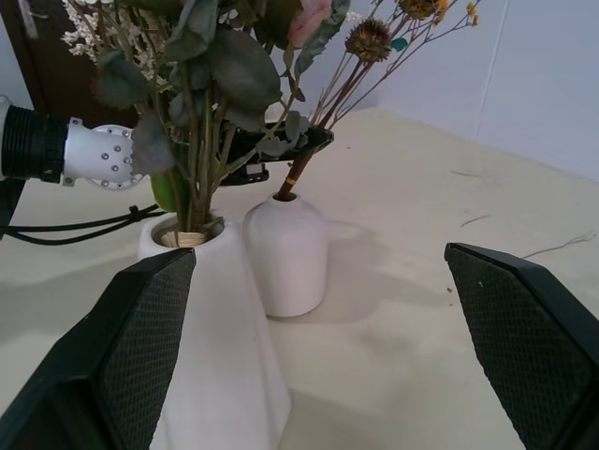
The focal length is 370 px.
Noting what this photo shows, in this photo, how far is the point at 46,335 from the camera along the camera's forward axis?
0.951ft

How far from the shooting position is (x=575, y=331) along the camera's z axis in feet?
0.198

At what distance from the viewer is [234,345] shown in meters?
0.159

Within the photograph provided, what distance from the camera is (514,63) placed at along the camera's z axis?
649 mm

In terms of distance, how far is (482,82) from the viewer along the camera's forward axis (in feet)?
2.330

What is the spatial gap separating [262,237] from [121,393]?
22.1 cm

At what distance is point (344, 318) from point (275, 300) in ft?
0.202

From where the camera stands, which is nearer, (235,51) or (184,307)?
(184,307)

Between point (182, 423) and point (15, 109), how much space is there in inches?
10.45

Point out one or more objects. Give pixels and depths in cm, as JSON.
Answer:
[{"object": "cone vase", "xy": [226, 384], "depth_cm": 16.3}, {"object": "round vase", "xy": [285, 253], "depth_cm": 27.6}]

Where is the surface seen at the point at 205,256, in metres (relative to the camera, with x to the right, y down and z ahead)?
(-0.034, 0.012, 0.141)

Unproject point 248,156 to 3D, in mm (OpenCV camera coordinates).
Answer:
(-19, -29, 159)

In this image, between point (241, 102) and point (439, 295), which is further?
point (439, 295)

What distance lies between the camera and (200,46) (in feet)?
0.380

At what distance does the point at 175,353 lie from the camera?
85 millimetres

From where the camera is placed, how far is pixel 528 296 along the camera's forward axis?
69 mm

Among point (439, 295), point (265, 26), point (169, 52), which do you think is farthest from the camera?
point (439, 295)

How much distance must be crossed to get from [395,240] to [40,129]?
34.9 centimetres
